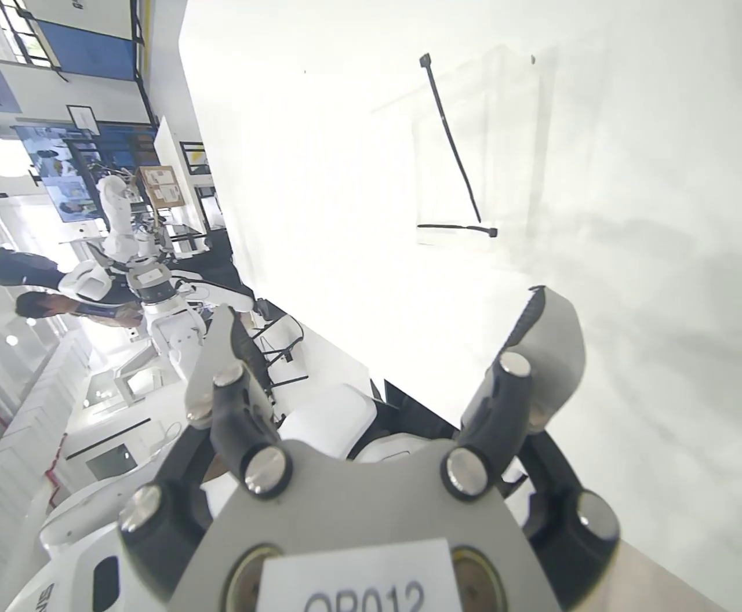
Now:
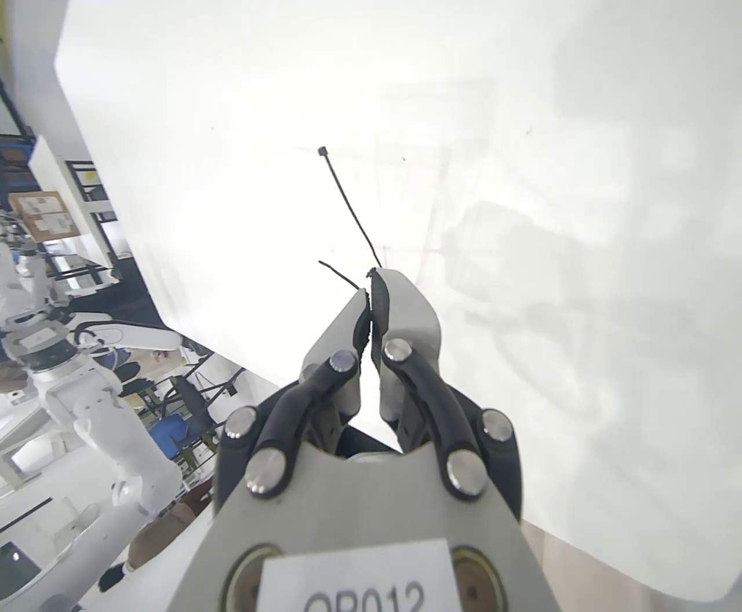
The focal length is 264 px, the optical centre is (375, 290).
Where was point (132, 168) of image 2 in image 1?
[232, 134]
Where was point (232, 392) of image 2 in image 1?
[288, 358]
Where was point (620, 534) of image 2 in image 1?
out of view
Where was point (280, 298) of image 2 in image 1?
[354, 259]
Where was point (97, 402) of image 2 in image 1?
[187, 338]
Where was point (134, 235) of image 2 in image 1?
[227, 200]
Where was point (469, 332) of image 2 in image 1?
[593, 302]
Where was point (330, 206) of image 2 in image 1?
[427, 149]
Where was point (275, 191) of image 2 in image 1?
[365, 139]
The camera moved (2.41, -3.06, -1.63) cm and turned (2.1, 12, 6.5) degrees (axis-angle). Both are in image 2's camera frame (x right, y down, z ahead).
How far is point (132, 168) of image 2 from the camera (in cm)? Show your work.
In image 1: (232, 134)
Lens distortion: too large to triangulate
Depth ≈ 45.2 cm
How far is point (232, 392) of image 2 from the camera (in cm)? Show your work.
In image 1: (288, 358)
Lens distortion: small
Corrected for the turn = (288, 358) rotated by (-2.1, -12, -6.5) degrees = (230, 389)
Parallax in y = 389 - 392 = -3 px, too small to triangulate
Depth ≈ 304.5 cm
